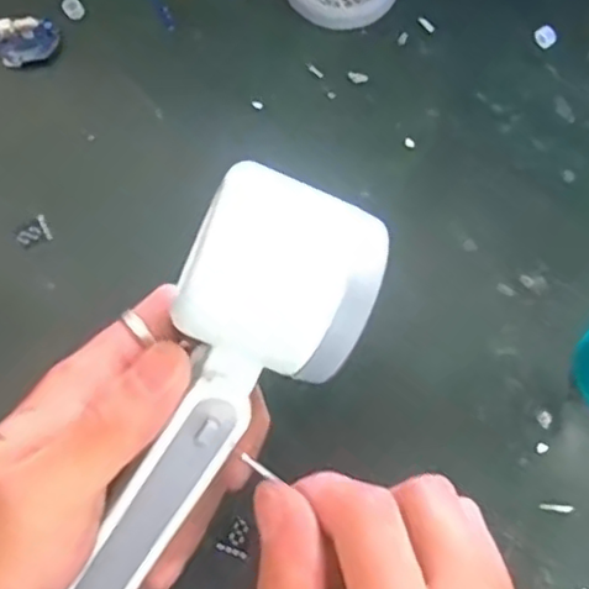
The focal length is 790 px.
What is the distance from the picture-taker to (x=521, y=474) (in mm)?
326

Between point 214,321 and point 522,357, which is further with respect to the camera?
point 522,357

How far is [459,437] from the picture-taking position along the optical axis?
0.332 metres

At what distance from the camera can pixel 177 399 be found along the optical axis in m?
0.254

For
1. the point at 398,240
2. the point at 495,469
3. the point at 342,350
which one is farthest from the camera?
the point at 398,240

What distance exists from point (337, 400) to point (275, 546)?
94mm

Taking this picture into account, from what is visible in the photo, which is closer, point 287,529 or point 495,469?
point 287,529

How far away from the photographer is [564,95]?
375mm

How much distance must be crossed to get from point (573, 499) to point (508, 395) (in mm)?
50

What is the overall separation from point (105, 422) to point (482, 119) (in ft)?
0.763

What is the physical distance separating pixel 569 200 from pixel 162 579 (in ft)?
0.787

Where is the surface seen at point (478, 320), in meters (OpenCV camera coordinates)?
(0.082, 0.012, 0.347)

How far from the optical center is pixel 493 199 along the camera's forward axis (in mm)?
365

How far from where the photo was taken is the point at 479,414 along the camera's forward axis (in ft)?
1.096

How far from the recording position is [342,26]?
1.281 feet

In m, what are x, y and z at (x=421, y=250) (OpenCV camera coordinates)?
(0.059, -0.020, 0.359)

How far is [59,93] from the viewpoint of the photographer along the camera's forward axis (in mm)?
393

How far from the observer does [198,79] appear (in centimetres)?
39.0

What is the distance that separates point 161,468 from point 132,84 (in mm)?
207

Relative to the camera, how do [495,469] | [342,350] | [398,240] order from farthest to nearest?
[398,240]
[495,469]
[342,350]

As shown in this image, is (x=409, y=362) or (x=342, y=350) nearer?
(x=342, y=350)

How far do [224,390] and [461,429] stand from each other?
124 mm

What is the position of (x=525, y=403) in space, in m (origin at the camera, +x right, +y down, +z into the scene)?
(0.100, 0.047, 0.334)
